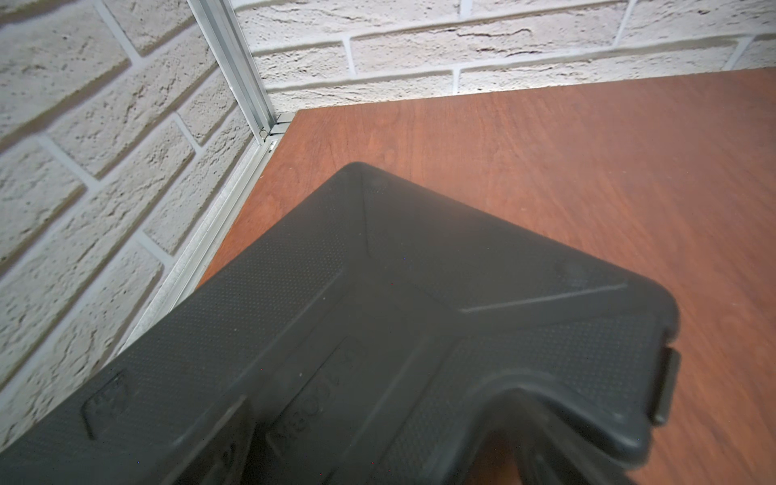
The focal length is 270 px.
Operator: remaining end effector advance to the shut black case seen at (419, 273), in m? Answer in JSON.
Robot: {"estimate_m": 0.047}
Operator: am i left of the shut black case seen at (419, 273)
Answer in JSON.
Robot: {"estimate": true}
